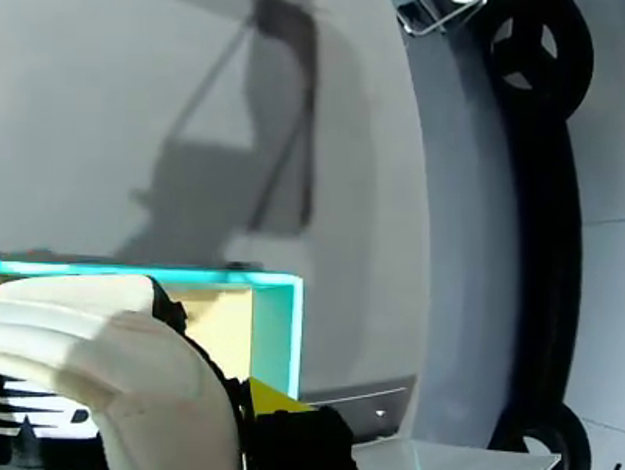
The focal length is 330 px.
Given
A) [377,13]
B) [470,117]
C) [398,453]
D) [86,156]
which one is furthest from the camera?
[470,117]

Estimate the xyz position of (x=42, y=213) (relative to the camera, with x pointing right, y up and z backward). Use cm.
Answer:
(-31.1, 3.2, -29.1)

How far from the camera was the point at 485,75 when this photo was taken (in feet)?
6.38

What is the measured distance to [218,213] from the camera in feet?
1.24

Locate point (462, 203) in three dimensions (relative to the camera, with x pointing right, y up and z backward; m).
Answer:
(0.817, 0.179, -1.642)

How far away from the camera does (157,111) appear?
35.9 cm

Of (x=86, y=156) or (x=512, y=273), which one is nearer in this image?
(x=86, y=156)

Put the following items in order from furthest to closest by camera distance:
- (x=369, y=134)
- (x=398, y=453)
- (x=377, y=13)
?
(x=377, y=13), (x=369, y=134), (x=398, y=453)

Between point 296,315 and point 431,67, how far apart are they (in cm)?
193.7

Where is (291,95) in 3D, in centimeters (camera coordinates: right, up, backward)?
(-2.2, 19.6, -43.5)

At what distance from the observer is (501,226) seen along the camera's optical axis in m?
1.78

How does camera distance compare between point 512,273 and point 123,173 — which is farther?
point 512,273

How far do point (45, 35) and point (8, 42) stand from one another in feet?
0.23

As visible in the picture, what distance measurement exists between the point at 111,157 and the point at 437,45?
2123mm

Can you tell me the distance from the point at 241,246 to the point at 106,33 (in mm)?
367

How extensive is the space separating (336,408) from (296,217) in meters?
0.27

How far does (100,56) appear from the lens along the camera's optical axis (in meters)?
0.33

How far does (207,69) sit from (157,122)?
0.10 m

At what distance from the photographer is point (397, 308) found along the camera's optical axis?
18.58 inches

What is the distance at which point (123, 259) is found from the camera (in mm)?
328

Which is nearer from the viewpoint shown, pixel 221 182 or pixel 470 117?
pixel 221 182

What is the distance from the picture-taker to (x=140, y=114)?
350 mm

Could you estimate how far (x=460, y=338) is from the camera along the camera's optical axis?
157.0 cm
